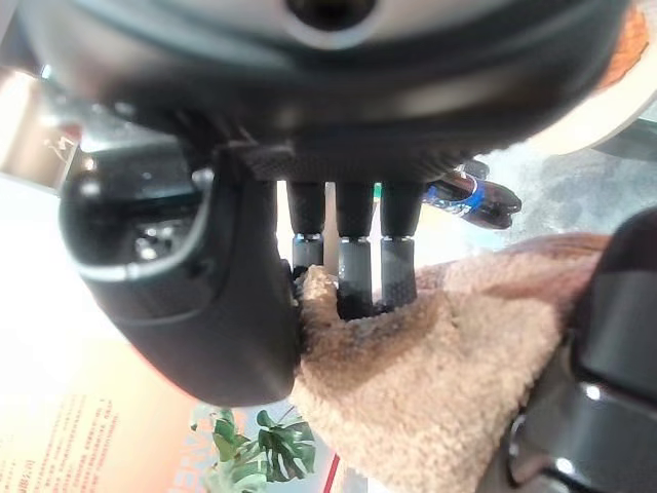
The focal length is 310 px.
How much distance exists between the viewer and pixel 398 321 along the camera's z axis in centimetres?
10.1

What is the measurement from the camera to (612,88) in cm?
33.7

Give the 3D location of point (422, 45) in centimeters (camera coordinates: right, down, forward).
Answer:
(1.4, -3.1, 4.6)

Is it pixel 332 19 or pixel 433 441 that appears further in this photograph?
pixel 433 441

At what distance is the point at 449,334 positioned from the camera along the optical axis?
0.094 metres

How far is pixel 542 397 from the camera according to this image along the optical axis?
7.4 cm

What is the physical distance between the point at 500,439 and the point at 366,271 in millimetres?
73

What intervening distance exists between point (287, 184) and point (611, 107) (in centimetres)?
41.0

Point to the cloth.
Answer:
[441,355]

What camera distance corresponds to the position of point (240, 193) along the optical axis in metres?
0.064

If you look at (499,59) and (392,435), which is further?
(392,435)

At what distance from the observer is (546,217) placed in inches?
30.27

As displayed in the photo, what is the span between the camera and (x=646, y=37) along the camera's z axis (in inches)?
12.39

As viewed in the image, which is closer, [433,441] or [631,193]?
[433,441]

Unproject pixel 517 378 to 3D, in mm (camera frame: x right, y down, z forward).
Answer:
(49, 31, 79)

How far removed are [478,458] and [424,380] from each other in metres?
0.022

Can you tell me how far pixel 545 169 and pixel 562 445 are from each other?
932mm

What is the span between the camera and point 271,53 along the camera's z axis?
4.6 cm
